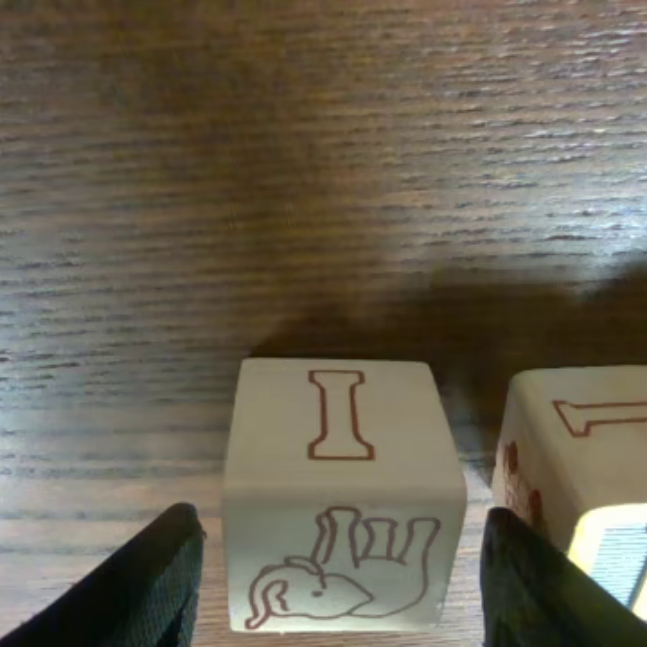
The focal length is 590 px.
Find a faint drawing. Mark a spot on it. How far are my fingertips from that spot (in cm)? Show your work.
Where the fingertips would meet: at (337, 536), depth: about 9.5 cm
Faint drawing: at (362, 581), depth: about 7.8 cm
Ahead = object depth - fingertip depth = 7.8 - 9.5 = -1.7 cm
Right of the fingertips: about 0.3 cm
Down from the fingertips: about 0.0 cm
Total distance = sqrt(ahead^2 + right^2 + down^2) = sqrt((-1.7)^2 + 0.3^2 + 0.0^2) = 1.7 cm
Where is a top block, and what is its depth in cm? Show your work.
Location: (345, 487)
Edge pixels: (225, 495), (464, 495)
Size in pixels = 464 - 225 = 239 px
True size: about 3.0 cm
Distance from the camera = focal length * true size / size in pixels = 590 * 3.0 / 239 = 7.4 cm
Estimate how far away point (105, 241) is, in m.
0.084
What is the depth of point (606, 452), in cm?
8.0
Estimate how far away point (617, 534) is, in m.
0.075
